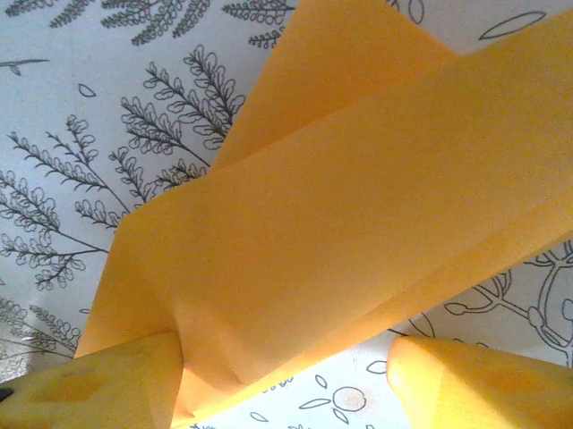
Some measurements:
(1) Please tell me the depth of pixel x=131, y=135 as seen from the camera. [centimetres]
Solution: 8.1 centimetres from the camera.
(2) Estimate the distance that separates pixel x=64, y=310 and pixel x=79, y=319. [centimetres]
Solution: About 0.5 centimetres, straight-line.
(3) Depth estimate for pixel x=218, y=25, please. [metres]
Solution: Maybe 0.071 metres.
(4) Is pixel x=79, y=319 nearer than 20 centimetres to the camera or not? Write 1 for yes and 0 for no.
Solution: 1
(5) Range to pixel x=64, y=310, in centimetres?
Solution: Around 10.0 centimetres.
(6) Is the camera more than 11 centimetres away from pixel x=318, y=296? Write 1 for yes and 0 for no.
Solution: 0
